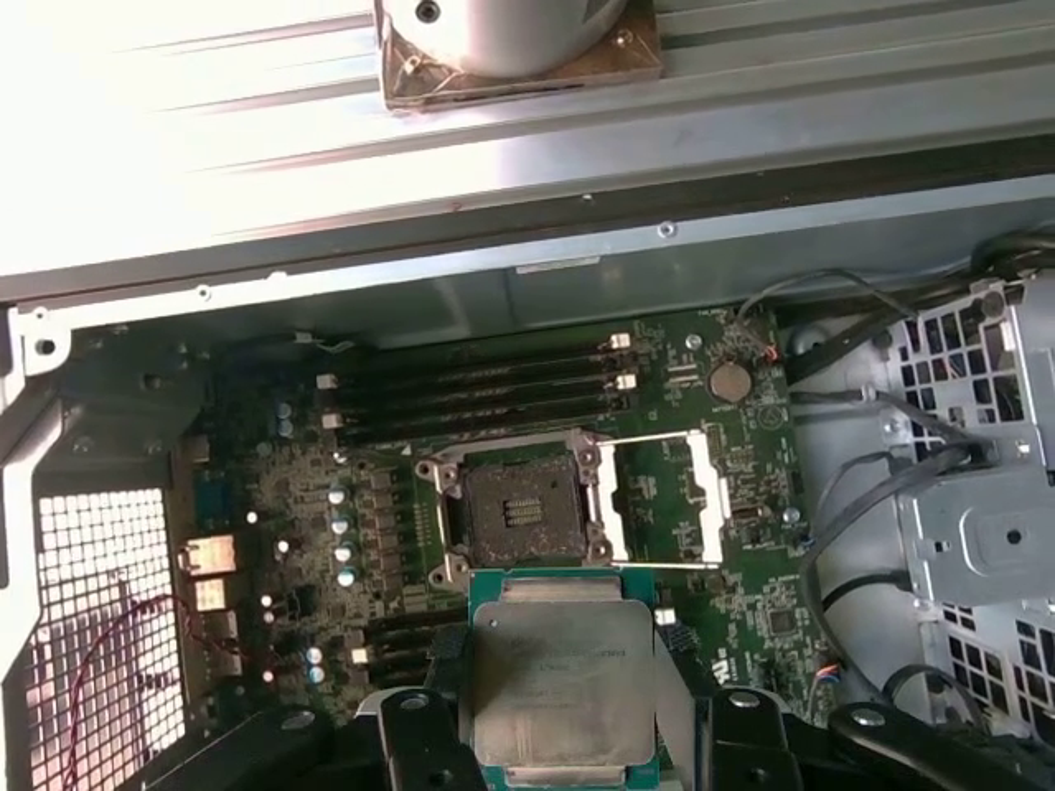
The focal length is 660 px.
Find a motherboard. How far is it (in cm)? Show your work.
Position in the image: (368, 477)
Edges: (190, 561), (801, 506)
Span in pixels = √((801 − 190)² + (561 − 506)²) = 613 px
Actual span ≈ 29.9 cm
Distance = focal length × actual span ÷ span in pixels = 660 × 29.9 ÷ 613 = 32.2 cm
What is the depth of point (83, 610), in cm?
24.0
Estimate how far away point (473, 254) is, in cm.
19.1
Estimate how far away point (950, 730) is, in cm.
27.8
